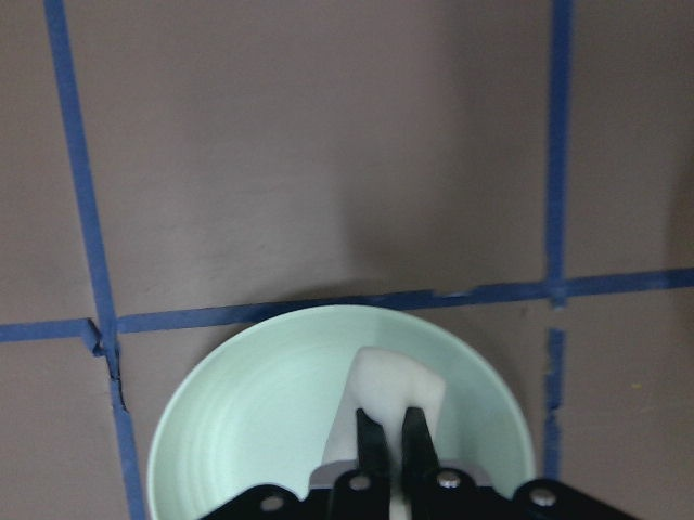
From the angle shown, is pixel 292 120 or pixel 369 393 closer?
pixel 369 393

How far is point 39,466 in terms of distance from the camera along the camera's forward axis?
0.291 meters

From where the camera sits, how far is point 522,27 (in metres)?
0.238

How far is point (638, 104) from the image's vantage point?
0.244 meters

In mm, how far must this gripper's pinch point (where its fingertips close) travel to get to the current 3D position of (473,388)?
111

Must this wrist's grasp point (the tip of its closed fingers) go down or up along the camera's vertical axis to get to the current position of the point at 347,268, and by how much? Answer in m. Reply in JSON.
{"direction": "up", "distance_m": 0.054}

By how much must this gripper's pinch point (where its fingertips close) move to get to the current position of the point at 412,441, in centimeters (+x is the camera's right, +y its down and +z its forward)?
(0.4, -0.9, -2.5)

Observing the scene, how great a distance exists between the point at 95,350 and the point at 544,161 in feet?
0.840

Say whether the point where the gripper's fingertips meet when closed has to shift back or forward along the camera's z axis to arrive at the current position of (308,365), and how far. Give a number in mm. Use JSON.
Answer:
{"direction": "forward", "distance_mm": 106}

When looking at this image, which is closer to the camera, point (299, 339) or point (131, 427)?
point (299, 339)

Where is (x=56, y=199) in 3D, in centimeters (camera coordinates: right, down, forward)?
(-15.2, -3.2, 26.1)

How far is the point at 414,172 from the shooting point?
0.254 meters

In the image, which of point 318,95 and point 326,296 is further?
point 326,296

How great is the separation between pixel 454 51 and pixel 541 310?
0.139 metres

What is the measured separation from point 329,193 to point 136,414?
0.544 ft

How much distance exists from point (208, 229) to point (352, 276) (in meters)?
0.079

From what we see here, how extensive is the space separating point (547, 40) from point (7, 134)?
27.2 cm

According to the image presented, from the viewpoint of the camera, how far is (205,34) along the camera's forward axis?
24.3 cm

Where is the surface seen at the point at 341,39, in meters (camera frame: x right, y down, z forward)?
(-0.004, -0.107, 0.242)

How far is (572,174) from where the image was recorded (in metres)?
0.252

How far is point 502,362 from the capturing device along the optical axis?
0.272 m

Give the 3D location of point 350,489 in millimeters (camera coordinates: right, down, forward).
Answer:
(0, 50, 112)

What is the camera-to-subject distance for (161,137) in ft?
0.833

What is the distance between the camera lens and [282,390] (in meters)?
0.270

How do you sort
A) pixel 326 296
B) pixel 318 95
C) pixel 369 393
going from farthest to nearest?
pixel 326 296 → pixel 318 95 → pixel 369 393

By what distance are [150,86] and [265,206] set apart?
0.081m

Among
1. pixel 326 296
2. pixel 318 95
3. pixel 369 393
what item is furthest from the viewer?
pixel 326 296
